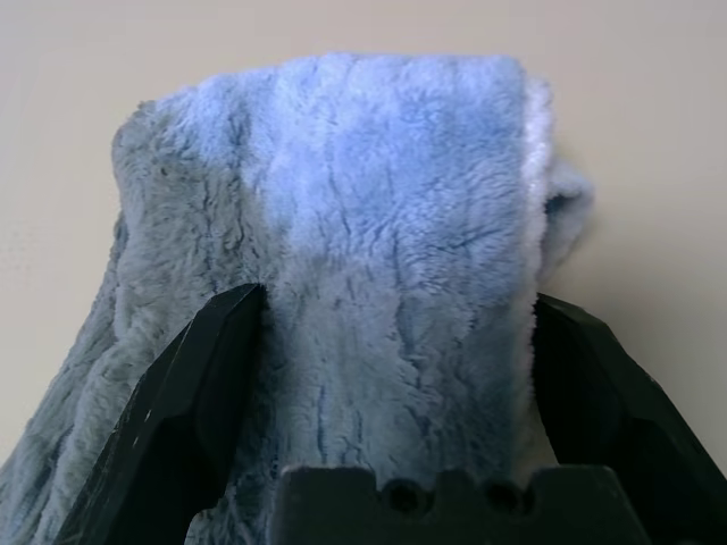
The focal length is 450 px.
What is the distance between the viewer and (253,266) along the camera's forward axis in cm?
11.7

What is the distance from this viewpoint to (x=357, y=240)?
10.7 cm

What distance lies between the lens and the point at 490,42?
17.7cm

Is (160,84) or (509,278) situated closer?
(509,278)

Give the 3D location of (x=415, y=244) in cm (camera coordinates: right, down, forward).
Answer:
(1.3, -0.6, 10.2)

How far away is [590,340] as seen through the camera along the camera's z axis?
9.3 cm

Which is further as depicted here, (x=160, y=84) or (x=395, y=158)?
(x=160, y=84)

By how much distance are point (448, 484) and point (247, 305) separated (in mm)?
63

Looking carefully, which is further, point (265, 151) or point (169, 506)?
point (265, 151)

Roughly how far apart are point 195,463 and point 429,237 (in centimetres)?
6.6

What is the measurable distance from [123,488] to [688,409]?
13.5 centimetres

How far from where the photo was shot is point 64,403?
0.119 meters

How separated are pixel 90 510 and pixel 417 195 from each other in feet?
0.277

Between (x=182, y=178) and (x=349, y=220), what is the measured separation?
5.1cm

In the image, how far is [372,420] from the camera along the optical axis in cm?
10.1

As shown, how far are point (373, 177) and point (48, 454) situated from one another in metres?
0.110

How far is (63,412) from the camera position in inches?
4.65

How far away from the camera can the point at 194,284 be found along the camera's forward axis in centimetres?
12.0

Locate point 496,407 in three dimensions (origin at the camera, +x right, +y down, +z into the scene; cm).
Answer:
(3.1, 3.0, 10.0)

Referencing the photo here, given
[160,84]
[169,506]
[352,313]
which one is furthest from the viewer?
[160,84]

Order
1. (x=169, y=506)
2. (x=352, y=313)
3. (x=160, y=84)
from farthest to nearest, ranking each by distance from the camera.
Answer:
1. (x=160, y=84)
2. (x=352, y=313)
3. (x=169, y=506)

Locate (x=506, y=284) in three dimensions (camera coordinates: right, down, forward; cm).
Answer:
(3.3, 0.3, 9.9)

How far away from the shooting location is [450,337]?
0.099m
